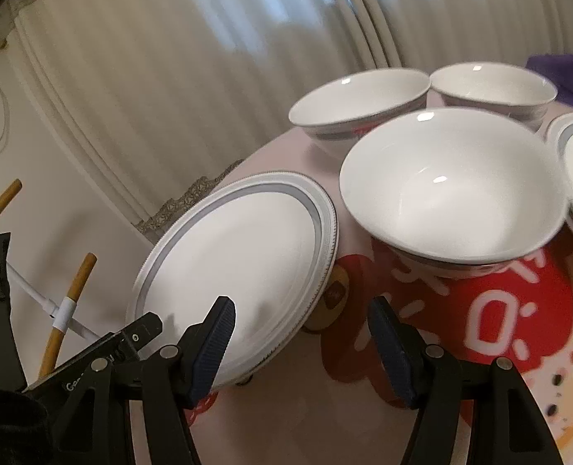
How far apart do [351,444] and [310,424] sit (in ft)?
0.079

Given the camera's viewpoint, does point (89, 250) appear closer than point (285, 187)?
No

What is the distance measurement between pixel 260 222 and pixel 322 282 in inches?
3.89

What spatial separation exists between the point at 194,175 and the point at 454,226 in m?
1.125

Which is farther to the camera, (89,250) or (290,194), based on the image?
(89,250)

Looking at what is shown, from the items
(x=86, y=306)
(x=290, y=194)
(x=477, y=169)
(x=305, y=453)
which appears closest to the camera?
(x=305, y=453)

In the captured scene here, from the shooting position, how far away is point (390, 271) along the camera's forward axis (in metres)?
0.143

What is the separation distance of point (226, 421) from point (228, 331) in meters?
0.076

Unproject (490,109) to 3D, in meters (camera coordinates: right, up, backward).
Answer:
(0.128, 0.080, -0.110)

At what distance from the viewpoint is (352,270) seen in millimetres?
157

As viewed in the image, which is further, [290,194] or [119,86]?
[119,86]

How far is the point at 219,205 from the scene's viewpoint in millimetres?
245

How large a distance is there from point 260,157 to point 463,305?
0.998 feet

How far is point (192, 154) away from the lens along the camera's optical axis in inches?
40.14

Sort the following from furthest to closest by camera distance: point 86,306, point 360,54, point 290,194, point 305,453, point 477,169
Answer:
point 86,306
point 360,54
point 290,194
point 477,169
point 305,453

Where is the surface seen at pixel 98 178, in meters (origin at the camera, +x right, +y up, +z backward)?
(-0.981, 0.282, -1.051)

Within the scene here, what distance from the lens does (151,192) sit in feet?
3.694

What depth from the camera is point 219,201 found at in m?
0.244

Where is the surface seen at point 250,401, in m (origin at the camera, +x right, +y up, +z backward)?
(-0.022, -0.099, -0.125)

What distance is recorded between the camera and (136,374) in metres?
0.064

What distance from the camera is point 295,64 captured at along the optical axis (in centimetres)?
77.9

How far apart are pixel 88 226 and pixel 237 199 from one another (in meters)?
1.315

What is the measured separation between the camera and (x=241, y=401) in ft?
0.419
